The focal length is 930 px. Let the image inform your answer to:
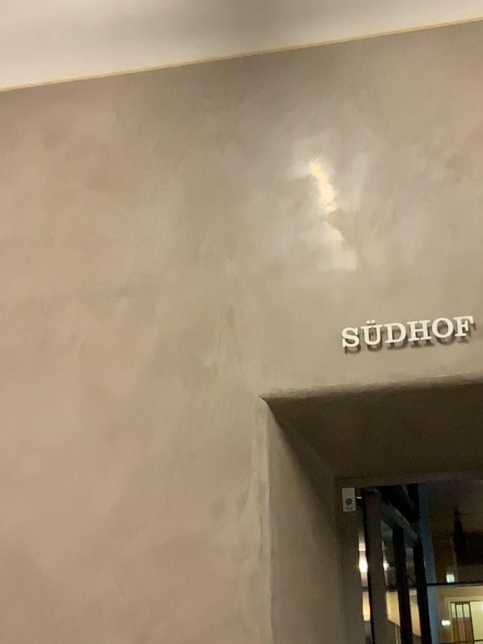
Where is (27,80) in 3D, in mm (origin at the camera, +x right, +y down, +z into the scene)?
(-925, -1042, 4063)

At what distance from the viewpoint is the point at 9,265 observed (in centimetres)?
375

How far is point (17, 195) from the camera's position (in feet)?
12.7

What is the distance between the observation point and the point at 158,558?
3.17m

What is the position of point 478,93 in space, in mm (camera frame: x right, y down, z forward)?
(911, -877, 3518)

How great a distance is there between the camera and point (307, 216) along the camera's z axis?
11.5 feet

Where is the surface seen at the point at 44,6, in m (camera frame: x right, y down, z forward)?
(-0.88, -1.41, 4.20)

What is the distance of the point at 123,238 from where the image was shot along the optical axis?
366 centimetres

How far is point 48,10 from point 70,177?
0.90 meters

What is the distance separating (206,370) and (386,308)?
2.24 feet

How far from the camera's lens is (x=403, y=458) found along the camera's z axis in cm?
357

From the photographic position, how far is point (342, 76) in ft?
12.1

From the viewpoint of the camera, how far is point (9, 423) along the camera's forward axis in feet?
11.5

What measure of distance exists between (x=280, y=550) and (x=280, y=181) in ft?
4.49

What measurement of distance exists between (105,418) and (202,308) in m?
0.53

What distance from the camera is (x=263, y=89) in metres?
3.76
